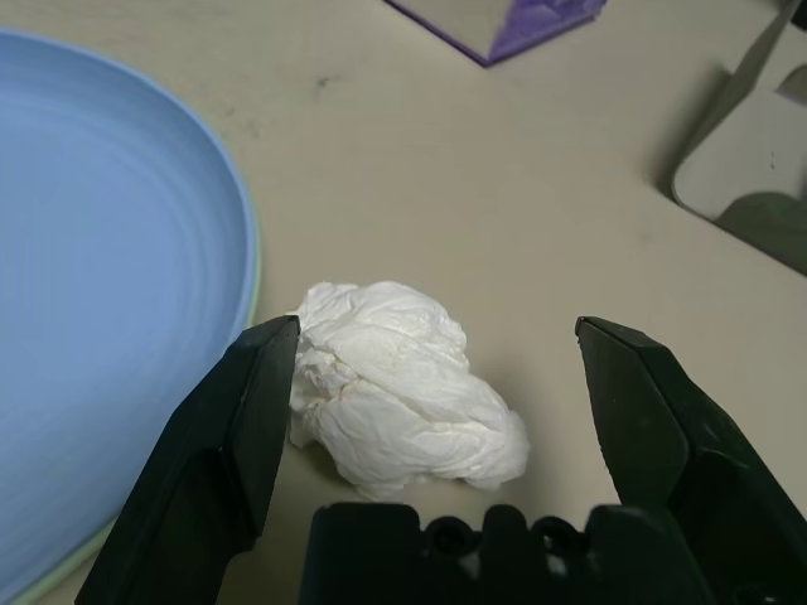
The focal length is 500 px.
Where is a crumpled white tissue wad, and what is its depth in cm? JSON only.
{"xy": [404, 386], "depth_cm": 11.7}
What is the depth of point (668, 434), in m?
0.081
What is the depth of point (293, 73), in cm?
23.6
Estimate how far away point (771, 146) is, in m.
0.262
